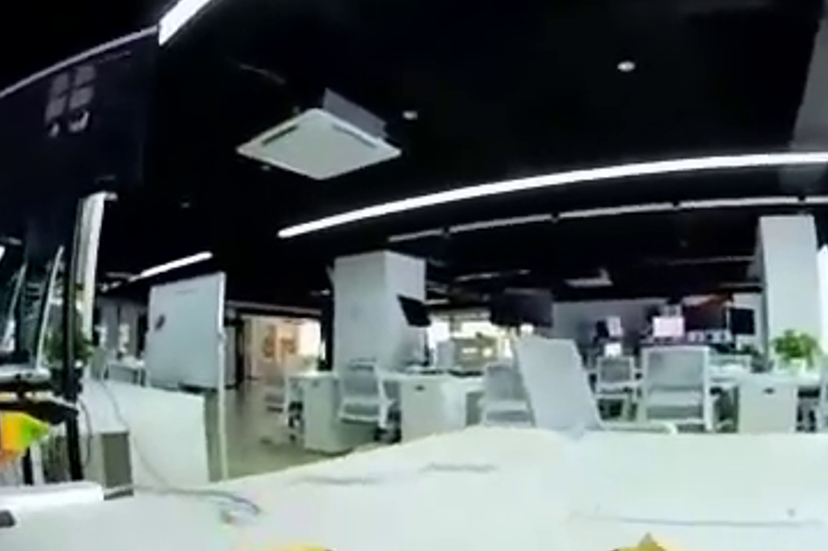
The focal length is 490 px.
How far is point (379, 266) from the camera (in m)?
4.968
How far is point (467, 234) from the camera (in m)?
5.208
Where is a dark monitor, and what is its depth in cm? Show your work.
Position in the image: (522, 305)
Edge pixels: (490, 308), (552, 308)
Span in pixels = 552 - 490 = 62 px
Real span: about 60.1 cm
Depth = focal length * real span / span in pixels = 490 * 60.1 / 62 = 475.0 cm
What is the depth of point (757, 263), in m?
4.927
